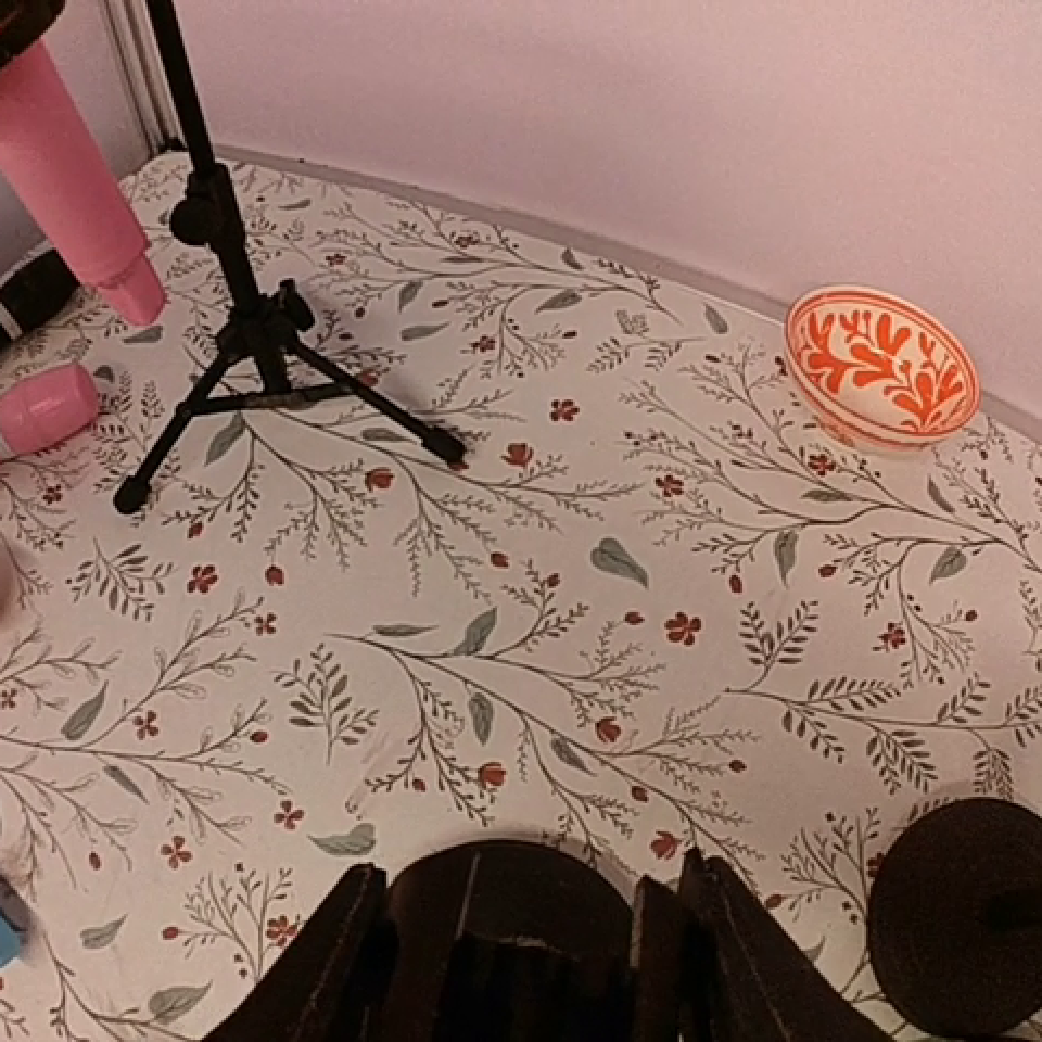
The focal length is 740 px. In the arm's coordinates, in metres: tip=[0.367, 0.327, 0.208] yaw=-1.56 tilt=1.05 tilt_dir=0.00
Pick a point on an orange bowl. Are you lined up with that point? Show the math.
Orange bowl: at (882, 363)
Where the gripper would land if it went straight down: (528, 945)
Offset right in the picture ≈ 0.215 m
Offset up in the picture ≈ 0.293 m
Picture right, in the arm's axes = (cos(yaw), sin(yaw)) = (cos(-1.56), sin(-1.56)) = (0.011, -1.000)
Picture up, in the arm's axes = (-sin(yaw), cos(yaw)) = (1.000, 0.011)
Move = offset right * picture right + offset up * picture up = 0.215 * (0.011, -1.000) + 0.293 * (1.000, 0.011) = (0.295, -0.212) m
Goal = tip + move = (0.367, 0.327) + (0.295, -0.212) = (0.662, 0.115) m
Distance to move = sqrt(0.295^2 + (-0.212)^2) = 0.363 m
Lined up (within 0.02 m)? 0.363 >= 0.02, so no
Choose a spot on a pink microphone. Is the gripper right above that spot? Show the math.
Pink microphone: at (57, 163)
Where the gripper would land if it went straight down: (528, 945)
Offset right in the picture ≈ -0.153 m
Offset up in the picture ≈ 0.195 m
Picture right, in the arm's axes = (cos(yaw), sin(yaw)) = (cos(-1.56), sin(-1.56)) = (0.011, -1.000)
Picture up, in the arm's axes = (-sin(yaw), cos(yaw)) = (1.000, 0.011)
Move = offset right * picture right + offset up * picture up = -0.153 * (0.011, -1.000) + 0.195 * (1.000, 0.011) = (0.193, 0.155) m
Goal = tip + move = (0.367, 0.327) + (0.193, 0.155) = (0.560, 0.482) m
Distance to move = sqrt(0.193^2 + 0.155^2) = 0.248 m
Lined up (within 0.02 m)? 0.248 >= 0.02, so no
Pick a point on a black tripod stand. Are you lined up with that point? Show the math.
Black tripod stand: at (252, 348)
Where the gripper would land if it went straight down: (528, 945)
Offset right in the picture ≈ -0.135 m
Offset up in the picture ≈ 0.261 m
Picture right, in the arm's axes = (cos(yaw), sin(yaw)) = (cos(-1.56), sin(-1.56)) = (0.011, -1.000)
Picture up, in the arm's axes = (-sin(yaw), cos(yaw)) = (1.000, 0.011)
Move = offset right * picture right + offset up * picture up = -0.135 * (0.011, -1.000) + 0.261 * (1.000, 0.011) = (0.260, 0.138) m
Goal = tip + move = (0.367, 0.327) + (0.260, 0.138) = (0.627, 0.465) m
Distance to move = sqrt(0.260^2 + 0.138^2) = 0.294 m
Lined up (within 0.02 m)? 0.294 >= 0.02, so no
